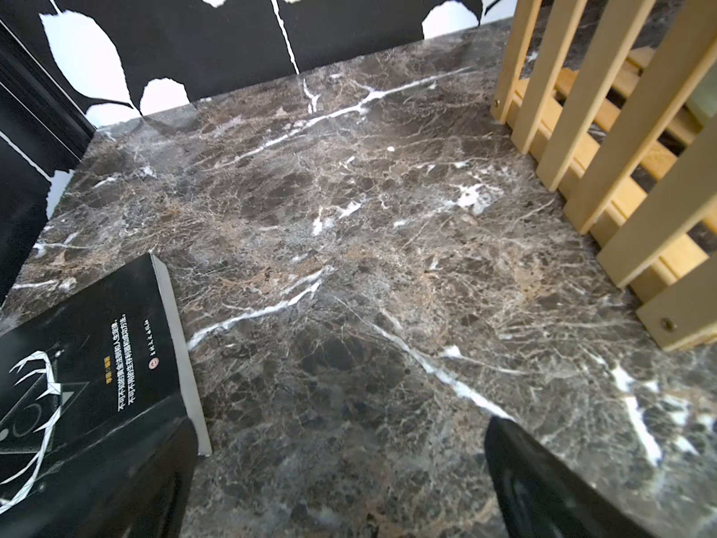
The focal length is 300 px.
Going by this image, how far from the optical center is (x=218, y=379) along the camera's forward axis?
184mm

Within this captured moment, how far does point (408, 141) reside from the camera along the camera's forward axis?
0.273m

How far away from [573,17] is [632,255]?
0.417ft

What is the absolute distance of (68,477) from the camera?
0.152 metres

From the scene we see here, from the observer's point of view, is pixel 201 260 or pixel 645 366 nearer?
pixel 645 366

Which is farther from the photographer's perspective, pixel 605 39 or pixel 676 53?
pixel 605 39

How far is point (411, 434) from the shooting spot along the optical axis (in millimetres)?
158

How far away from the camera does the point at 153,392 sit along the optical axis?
0.168 m

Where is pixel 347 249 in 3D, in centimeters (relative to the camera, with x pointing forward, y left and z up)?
(22.1, 0.9, 1.4)

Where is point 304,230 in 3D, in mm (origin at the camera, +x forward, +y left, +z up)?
(235, 44, 29)

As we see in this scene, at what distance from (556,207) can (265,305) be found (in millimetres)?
210

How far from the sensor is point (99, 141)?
13.89 inches

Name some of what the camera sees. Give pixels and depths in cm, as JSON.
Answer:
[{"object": "black book", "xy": [55, 373], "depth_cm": 18.2}]

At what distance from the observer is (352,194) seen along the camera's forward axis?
0.249 m

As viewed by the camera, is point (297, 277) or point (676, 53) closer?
point (676, 53)

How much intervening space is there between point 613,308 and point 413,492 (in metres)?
0.143

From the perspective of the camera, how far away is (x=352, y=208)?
0.240 metres

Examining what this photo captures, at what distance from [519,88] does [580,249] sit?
14.0 centimetres
